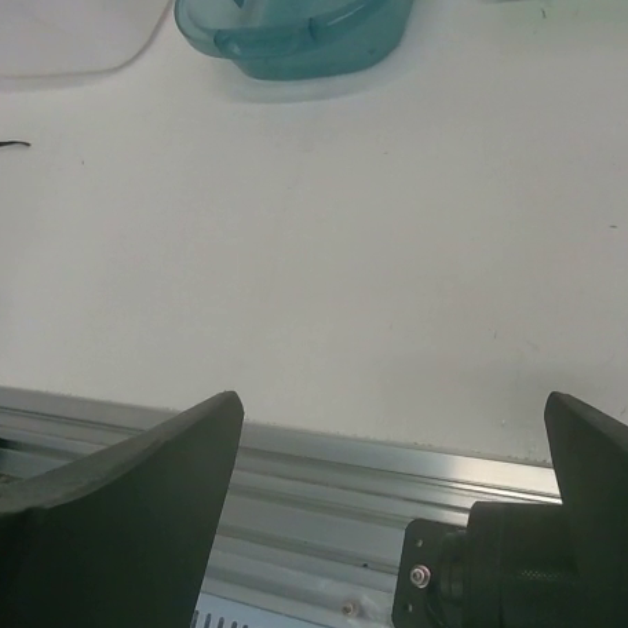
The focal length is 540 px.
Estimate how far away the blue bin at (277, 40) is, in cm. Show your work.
Actual span ≈ 20.5 cm
Opposite edges: (187, 39), (400, 39)
Apparent span = 400 − 187 = 213 px
Distance = focal length × actual span / apparent span = 540 × 20.5 / 213 = 52.0 cm
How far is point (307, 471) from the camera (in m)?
0.405
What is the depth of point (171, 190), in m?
0.562
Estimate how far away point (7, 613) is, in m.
0.062
